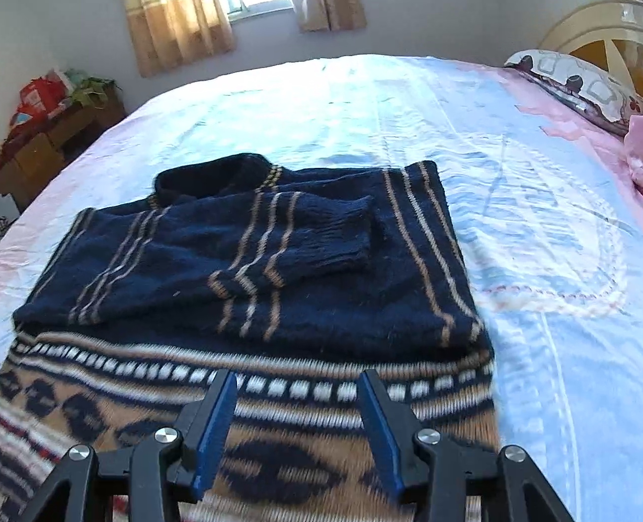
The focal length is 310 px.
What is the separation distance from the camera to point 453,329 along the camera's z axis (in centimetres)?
16.0

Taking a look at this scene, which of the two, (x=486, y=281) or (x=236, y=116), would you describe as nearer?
(x=486, y=281)

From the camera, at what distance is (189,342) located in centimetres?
19.1

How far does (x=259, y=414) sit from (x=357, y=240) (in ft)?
0.445

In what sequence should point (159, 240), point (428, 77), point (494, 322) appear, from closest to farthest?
point (494, 322)
point (159, 240)
point (428, 77)

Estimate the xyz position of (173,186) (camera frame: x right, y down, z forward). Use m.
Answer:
(-0.168, -0.091, 0.317)

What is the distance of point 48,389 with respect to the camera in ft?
0.546

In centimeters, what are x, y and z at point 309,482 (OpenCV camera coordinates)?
(-0.3, 10.5, 11.9)

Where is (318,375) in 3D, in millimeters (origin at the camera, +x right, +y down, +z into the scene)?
(-1, 64, 164)

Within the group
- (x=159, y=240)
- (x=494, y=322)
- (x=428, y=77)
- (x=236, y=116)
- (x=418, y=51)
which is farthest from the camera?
(x=418, y=51)

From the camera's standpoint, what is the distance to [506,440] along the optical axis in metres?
0.124

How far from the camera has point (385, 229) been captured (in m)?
0.237

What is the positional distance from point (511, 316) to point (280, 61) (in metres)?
2.016

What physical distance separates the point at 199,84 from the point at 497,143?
1.122 m

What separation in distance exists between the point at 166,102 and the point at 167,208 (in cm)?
88.2

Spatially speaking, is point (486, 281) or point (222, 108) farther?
point (222, 108)

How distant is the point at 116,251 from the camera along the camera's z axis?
261 mm

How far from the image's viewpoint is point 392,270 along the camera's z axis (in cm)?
20.8

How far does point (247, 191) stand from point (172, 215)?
81mm

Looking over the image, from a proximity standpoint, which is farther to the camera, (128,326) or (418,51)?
(418,51)

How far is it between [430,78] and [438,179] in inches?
22.32

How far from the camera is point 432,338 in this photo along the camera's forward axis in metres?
0.163

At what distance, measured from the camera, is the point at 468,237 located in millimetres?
251
